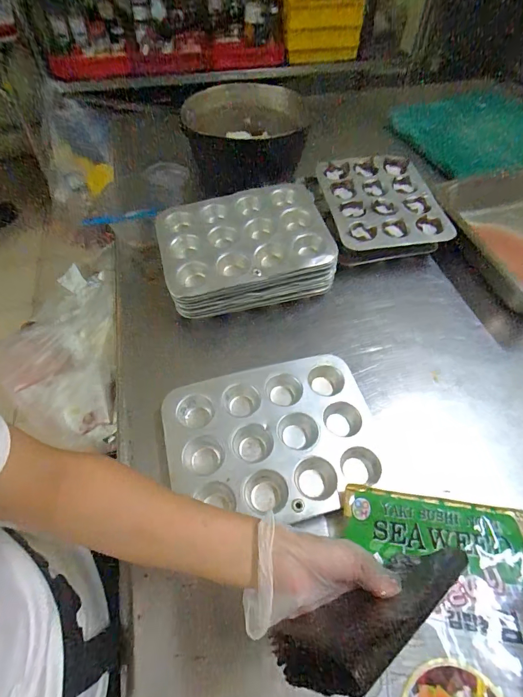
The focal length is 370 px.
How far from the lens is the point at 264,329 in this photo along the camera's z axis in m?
1.201

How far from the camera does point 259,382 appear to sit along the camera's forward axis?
1.548ft

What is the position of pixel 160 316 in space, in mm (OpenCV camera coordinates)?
(-310, -98, 1145)

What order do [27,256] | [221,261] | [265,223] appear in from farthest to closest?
1. [27,256]
2. [265,223]
3. [221,261]

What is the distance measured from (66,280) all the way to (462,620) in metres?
1.395

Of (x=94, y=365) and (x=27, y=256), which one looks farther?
(x=27, y=256)

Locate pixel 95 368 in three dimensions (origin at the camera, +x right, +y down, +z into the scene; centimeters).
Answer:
(-53.2, 6.3, 119.5)

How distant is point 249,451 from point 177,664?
0.671ft

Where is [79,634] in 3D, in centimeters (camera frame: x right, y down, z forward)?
(-15.9, 25.0, 32.6)

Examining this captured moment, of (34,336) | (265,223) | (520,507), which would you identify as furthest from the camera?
(34,336)

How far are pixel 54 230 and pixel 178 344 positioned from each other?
36.06 inches

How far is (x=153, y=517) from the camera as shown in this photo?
0.279 meters

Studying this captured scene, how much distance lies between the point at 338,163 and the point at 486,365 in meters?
0.454

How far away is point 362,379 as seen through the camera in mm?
516

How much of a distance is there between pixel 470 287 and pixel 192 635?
0.597 m

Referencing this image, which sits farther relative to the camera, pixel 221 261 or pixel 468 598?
pixel 221 261

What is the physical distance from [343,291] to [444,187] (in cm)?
30.7

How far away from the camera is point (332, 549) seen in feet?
0.933

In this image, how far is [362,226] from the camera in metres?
0.607

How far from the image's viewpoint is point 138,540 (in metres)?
0.276

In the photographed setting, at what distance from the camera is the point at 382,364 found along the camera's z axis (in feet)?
1.724

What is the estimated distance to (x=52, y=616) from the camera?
0.953 ft

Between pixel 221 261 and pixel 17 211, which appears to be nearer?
pixel 221 261
